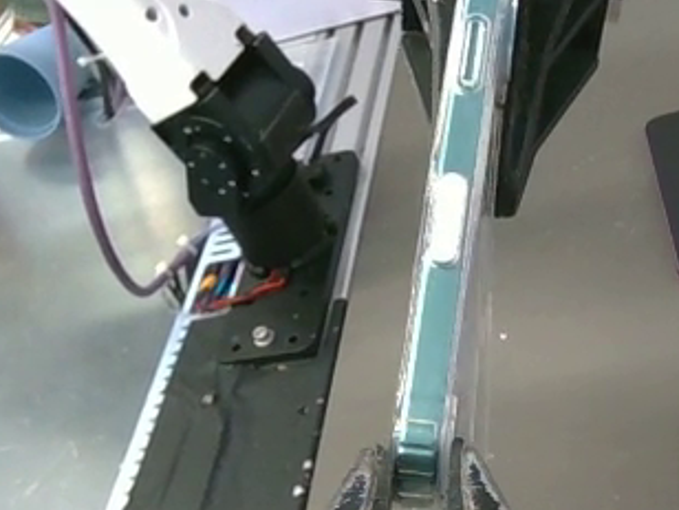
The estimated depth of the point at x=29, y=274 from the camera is 74 centimetres.
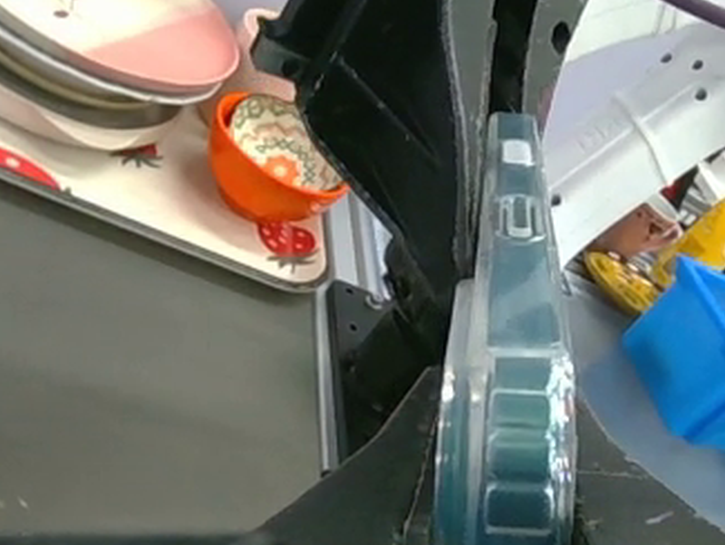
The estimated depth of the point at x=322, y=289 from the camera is 66 centimetres.
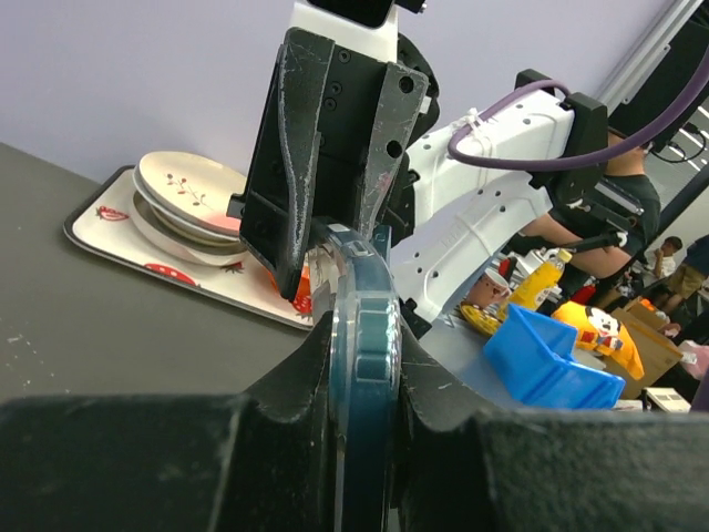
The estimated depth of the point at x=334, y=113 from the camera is 21 centimetres.
